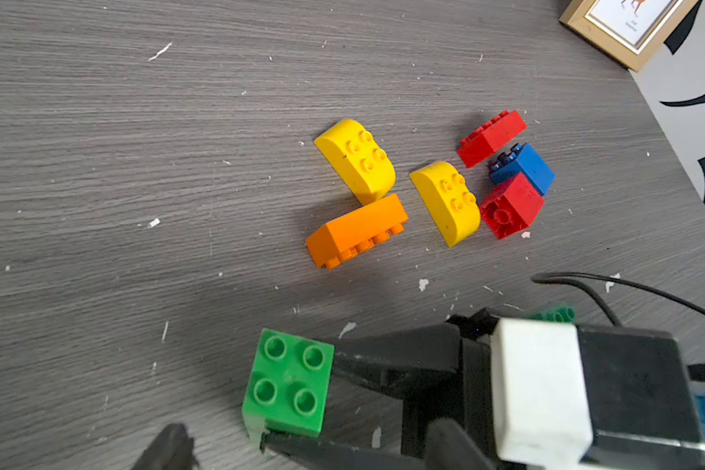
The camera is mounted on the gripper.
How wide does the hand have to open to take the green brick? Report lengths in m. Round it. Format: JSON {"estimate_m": 0.03}
